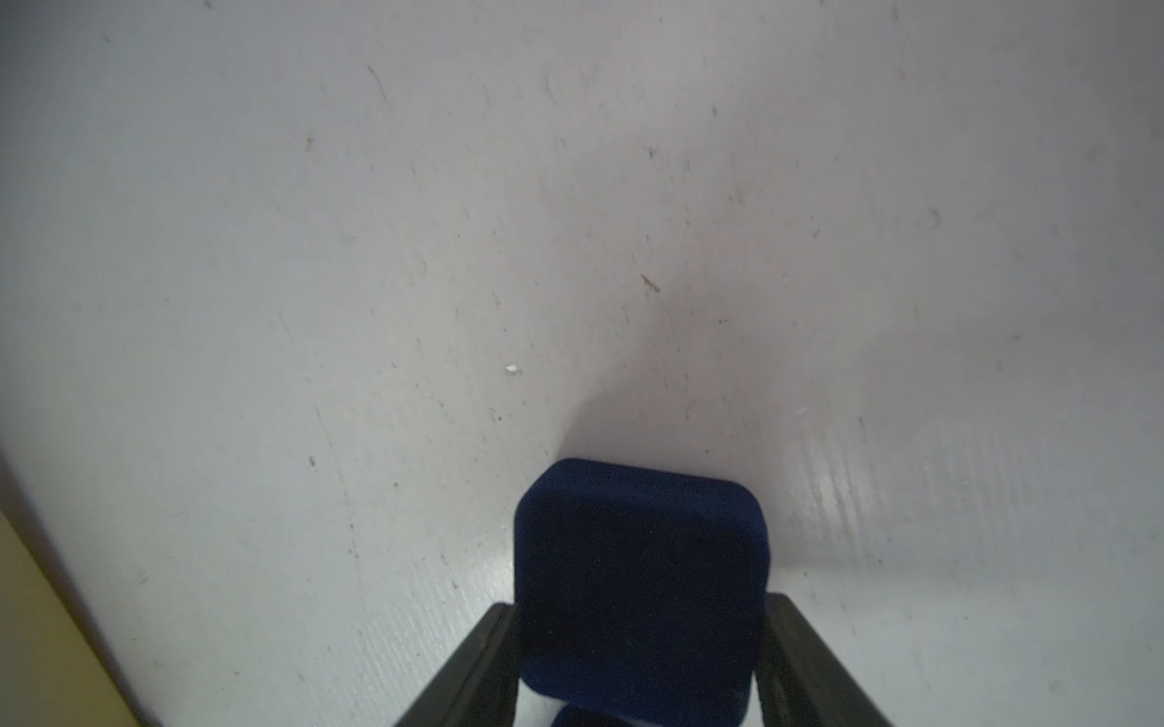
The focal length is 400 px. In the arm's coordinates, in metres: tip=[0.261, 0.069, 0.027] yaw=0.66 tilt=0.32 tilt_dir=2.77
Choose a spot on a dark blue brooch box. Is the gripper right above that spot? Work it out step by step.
Dark blue brooch box: at (640, 586)
Where the gripper would land: (633, 614)
Error right in the image ≈ 0.002 m
Error up in the image ≈ 0.010 m
Image right, in the arm's axes = (cos(yaw), sin(yaw)) = (cos(0.66), sin(0.66)) = (0.790, 0.613)
Image up, in the arm's axes = (-sin(yaw), cos(yaw)) = (-0.613, 0.790)
Move = error right · image right + error up · image up = 0.002 · (0.790, 0.613) + 0.010 · (-0.613, 0.790) = (-0.005, 0.009) m
Goal = tip + move = (0.261, 0.069) + (-0.005, 0.009) = (0.256, 0.078) m
Length of the move = √((-0.005)² + 0.009²) = 0.010 m
Lined up (within 0.02 m)? 0.010 < 0.02, so yes
